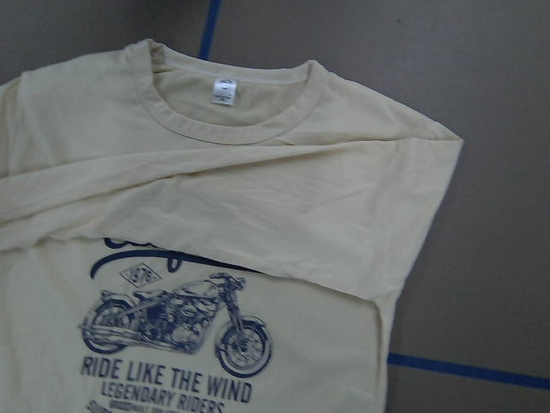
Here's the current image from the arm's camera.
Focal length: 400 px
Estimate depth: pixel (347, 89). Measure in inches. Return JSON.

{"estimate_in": 15.1}

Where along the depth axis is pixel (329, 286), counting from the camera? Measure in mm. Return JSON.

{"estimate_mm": 362}

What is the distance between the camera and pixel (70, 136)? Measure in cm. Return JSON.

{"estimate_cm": 39.1}

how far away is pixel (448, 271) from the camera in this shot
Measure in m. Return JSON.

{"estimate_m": 0.363}

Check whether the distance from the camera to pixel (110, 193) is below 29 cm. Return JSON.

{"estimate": false}

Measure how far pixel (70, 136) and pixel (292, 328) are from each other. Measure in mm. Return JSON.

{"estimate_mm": 283}

